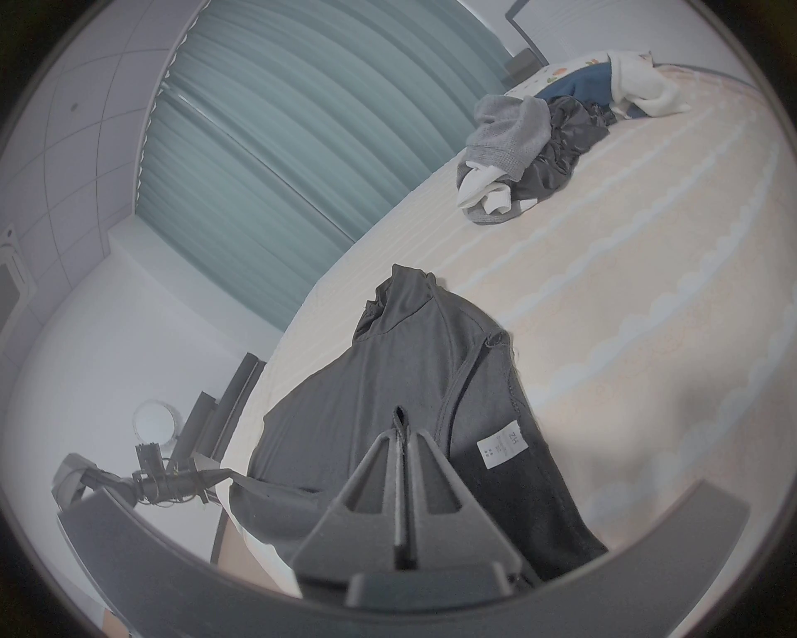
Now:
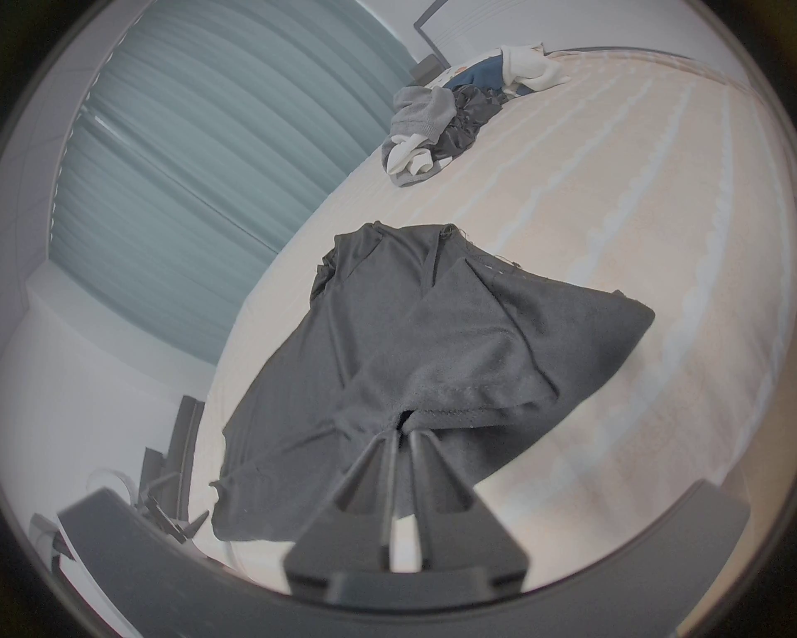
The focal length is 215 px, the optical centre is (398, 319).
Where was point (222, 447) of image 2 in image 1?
[260, 431]
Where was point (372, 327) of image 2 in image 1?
[390, 413]
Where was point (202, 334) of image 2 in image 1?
[275, 301]
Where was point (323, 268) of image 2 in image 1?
[372, 305]
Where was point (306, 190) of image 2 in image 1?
[388, 182]
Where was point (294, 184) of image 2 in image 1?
[376, 176]
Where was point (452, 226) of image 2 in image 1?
[503, 335]
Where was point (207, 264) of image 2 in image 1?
[286, 241]
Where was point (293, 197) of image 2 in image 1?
[374, 188]
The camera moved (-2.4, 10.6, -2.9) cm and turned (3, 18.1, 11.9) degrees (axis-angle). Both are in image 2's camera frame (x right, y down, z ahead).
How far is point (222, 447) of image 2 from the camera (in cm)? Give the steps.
Same point in image 1: (260, 431)
Lens distortion: too large to triangulate
Estimated depth ≈ 39.3 cm
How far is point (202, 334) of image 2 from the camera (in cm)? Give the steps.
Same point in image 1: (275, 301)
Lens distortion: too large to triangulate
Estimated depth ≈ 171.5 cm
